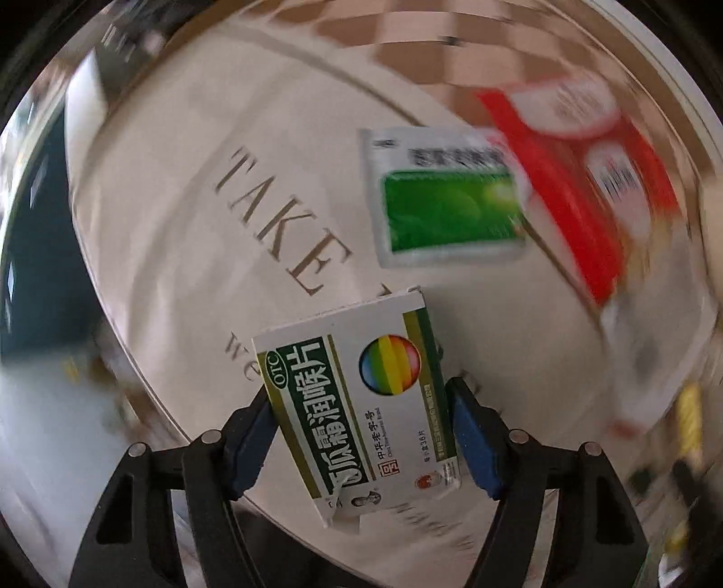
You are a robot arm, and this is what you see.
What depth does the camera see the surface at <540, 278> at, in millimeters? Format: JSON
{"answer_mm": 89}
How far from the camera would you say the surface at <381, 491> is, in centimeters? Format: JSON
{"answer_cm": 8.5}
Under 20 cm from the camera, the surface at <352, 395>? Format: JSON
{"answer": true}
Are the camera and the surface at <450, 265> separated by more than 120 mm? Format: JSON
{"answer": false}
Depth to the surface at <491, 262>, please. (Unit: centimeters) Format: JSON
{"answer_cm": 9.1}
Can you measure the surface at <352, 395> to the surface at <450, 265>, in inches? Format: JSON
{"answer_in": 2.2}
